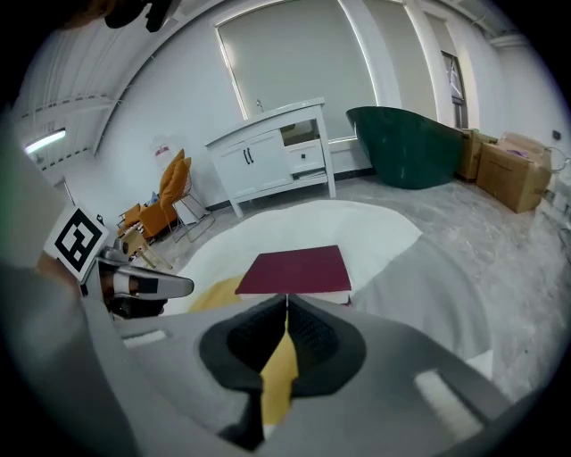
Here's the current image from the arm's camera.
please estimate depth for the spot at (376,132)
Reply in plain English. 746mm from the camera.
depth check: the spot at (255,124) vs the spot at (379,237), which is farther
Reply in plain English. Probably the spot at (255,124).
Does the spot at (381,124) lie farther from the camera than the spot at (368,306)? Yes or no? yes
